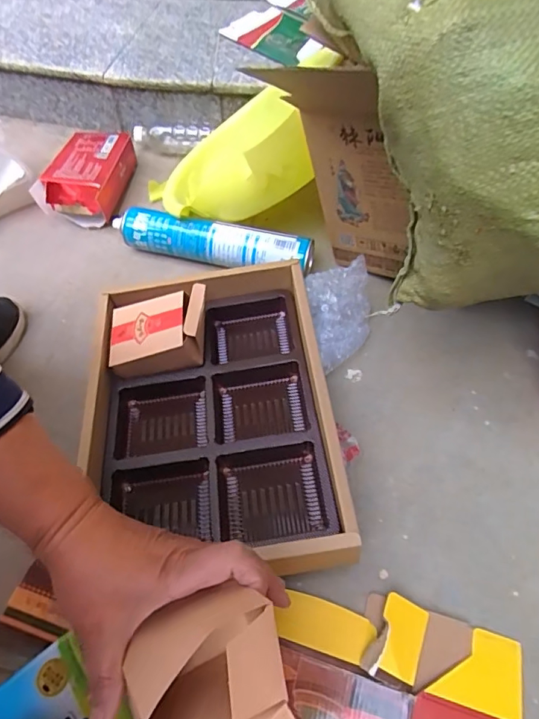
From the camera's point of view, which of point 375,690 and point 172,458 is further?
point 172,458

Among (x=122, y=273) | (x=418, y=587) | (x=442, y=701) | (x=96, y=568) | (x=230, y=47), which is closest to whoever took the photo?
(x=96, y=568)

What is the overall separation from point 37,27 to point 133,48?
208 mm

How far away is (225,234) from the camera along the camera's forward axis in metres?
0.720

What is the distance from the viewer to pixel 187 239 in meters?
0.724

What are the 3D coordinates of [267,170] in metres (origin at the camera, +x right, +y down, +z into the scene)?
(-0.002, -0.251, 0.627)

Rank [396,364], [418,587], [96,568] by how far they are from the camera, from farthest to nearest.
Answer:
[396,364]
[418,587]
[96,568]

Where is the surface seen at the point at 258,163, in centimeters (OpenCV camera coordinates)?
(-1.3, -25.8, 62.1)

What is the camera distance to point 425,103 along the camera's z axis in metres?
0.305

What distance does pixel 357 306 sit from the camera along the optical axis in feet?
2.170

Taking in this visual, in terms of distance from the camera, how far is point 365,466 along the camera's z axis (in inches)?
22.25

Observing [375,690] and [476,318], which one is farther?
[476,318]

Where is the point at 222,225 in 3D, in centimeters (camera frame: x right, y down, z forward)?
(-7.2, -20.4, 72.1)

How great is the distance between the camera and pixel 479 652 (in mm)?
456

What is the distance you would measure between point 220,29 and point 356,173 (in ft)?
1.871

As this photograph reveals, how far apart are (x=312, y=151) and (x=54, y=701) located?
67.1cm

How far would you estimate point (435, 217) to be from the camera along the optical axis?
359 mm

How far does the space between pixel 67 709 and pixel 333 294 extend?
54.4 cm

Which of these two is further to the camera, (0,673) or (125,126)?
(125,126)

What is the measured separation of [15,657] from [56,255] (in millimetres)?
557

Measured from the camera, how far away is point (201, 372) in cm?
59.8

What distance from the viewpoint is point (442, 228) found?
35.8 cm

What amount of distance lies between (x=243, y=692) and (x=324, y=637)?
0.242 meters
